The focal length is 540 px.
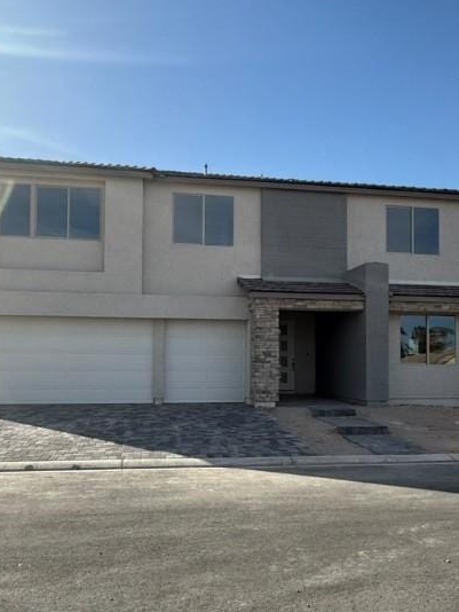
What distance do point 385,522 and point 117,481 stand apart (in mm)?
4133

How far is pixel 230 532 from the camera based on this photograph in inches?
220

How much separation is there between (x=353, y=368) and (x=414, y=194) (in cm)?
637

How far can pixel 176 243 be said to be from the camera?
17225mm

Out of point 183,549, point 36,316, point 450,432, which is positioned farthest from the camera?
point 36,316

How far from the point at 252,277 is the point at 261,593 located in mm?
13714

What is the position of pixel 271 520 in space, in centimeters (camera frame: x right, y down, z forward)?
(48, 244, 600)

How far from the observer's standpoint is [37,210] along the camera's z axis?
1658cm

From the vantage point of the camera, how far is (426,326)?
17.5 meters

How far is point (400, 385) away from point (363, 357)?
1.83 m

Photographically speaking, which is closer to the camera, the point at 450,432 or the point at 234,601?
the point at 234,601

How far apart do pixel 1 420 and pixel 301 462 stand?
7.76m

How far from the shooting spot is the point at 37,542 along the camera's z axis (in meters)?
5.26

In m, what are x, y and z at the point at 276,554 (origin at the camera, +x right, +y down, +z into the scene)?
(0.44, 2.32, 4.92)

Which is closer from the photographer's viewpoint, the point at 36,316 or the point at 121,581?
the point at 121,581

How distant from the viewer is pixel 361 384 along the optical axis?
54.2ft

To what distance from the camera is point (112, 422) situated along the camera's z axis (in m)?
13.0

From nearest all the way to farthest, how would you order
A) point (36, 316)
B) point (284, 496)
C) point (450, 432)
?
point (284, 496) → point (450, 432) → point (36, 316)

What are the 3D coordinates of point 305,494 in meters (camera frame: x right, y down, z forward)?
(1.05, 2.61, 7.31)

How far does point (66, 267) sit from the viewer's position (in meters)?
16.6

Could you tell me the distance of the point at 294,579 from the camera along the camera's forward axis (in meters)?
4.35

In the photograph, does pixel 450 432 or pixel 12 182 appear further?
pixel 12 182

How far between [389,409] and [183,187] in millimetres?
9293
